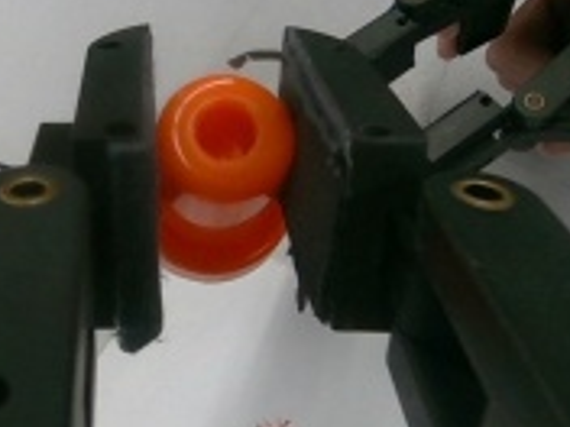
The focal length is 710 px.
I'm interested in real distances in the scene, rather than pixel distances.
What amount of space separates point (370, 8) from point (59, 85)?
164 millimetres

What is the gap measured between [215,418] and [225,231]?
0.411 ft

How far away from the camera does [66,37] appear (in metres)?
0.28

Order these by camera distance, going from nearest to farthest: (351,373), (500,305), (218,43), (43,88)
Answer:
1. (500,305)
2. (351,373)
3. (43,88)
4. (218,43)

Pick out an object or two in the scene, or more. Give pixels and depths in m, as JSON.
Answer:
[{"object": "orange stamp", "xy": [225, 147], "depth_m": 0.100}]

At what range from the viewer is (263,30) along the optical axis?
1.050 feet

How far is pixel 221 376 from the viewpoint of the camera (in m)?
0.22

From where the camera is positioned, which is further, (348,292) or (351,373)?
(351,373)

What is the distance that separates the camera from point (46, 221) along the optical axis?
65 millimetres

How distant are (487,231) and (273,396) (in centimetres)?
16.2

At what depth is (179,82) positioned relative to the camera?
287mm

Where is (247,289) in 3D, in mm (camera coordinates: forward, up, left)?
(241, -25, 13)

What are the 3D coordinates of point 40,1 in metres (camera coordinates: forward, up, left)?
(0.293, 0.094, 0.108)

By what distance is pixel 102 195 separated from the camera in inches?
2.98

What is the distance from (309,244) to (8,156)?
0.18m

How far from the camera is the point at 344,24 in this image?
0.34 metres

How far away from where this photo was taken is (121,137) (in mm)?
75

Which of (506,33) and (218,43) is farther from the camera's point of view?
(218,43)
